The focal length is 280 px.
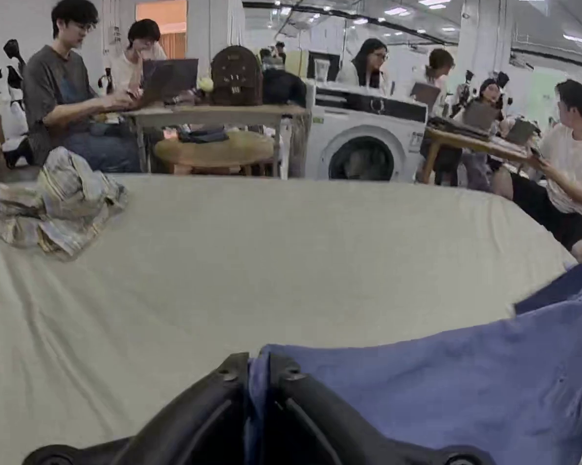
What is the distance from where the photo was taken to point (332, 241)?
60.9 centimetres

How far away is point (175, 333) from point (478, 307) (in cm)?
55.4

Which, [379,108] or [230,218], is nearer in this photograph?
[230,218]

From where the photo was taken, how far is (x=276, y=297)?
1.474ft

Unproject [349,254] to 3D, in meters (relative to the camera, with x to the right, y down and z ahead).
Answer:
(0.122, 0.046, 0.574)

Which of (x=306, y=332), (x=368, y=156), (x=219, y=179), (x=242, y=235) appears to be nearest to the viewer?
(x=306, y=332)

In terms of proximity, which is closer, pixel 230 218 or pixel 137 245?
pixel 137 245

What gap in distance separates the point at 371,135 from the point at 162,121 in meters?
1.007

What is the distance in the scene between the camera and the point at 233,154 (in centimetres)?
148.0

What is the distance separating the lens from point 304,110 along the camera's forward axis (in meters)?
1.171

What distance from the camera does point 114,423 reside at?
22.8 cm

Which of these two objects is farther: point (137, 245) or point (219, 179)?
point (219, 179)

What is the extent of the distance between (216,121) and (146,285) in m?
0.971

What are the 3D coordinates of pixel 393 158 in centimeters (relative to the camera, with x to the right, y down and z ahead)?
(52.1, -36.9, 131.7)

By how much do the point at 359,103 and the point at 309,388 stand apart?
1266 millimetres

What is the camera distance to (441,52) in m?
1.749

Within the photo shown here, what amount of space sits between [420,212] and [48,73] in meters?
1.621

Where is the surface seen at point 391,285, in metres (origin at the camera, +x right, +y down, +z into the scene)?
(0.192, 0.100, 0.505)

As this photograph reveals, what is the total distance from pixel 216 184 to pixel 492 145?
1.490 metres

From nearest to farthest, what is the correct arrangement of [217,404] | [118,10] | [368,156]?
[217,404], [368,156], [118,10]

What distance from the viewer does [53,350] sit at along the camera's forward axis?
273 millimetres

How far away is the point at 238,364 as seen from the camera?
0.316ft

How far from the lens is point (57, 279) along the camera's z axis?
1.247ft
